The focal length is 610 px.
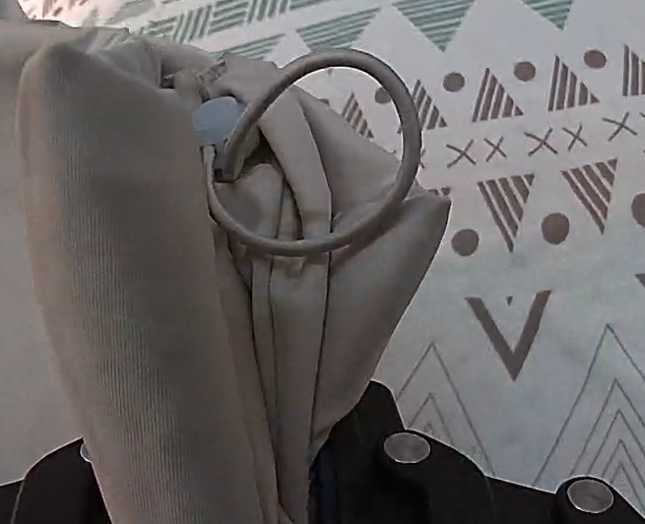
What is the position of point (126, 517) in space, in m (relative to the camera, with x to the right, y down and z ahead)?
(-0.021, 0.030, 0.062)

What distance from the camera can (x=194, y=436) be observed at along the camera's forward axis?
64 millimetres

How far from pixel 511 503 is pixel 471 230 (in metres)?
0.22

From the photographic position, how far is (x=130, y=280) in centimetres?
6.0

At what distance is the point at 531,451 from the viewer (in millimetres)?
221

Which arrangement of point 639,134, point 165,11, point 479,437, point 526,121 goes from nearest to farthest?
point 479,437
point 639,134
point 526,121
point 165,11

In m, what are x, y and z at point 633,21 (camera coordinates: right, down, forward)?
(0.195, -0.138, 0.314)

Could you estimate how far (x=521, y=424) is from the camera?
0.748 ft

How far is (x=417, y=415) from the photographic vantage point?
0.816 feet

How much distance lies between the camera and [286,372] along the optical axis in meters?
0.08

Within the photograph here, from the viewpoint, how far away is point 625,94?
0.948 feet

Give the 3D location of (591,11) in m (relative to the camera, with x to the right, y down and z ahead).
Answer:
(0.175, -0.151, 0.333)

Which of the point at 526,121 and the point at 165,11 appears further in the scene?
the point at 165,11

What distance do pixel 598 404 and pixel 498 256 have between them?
0.09 metres

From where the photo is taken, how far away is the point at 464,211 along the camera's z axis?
293mm

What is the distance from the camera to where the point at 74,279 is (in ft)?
0.20

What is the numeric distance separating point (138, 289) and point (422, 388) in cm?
20.9

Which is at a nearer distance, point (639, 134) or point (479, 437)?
point (479, 437)

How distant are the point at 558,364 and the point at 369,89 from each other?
0.22 metres

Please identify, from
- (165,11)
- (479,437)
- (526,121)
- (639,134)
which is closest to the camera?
(479,437)

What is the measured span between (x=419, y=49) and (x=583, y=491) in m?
0.35

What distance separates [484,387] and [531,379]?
2.0cm

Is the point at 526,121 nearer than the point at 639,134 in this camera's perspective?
No
